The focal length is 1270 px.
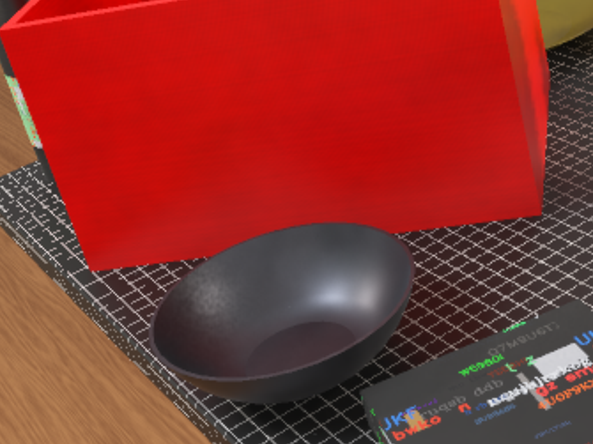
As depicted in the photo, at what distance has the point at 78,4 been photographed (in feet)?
3.605

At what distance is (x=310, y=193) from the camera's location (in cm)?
100.5

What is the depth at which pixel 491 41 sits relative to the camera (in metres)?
0.907

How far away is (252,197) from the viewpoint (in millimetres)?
1017

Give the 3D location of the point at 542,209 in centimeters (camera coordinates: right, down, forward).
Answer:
(19.1, -0.9, 98.0)

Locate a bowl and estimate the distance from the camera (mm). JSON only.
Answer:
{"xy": [285, 312], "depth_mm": 935}

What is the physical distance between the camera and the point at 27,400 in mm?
2334

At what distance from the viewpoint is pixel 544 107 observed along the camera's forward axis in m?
1.100

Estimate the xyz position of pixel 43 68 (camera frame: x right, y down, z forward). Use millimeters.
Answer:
(-194, -119, 994)

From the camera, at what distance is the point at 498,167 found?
95.9cm

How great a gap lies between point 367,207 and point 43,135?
0.262m

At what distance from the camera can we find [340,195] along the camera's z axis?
100.0 centimetres
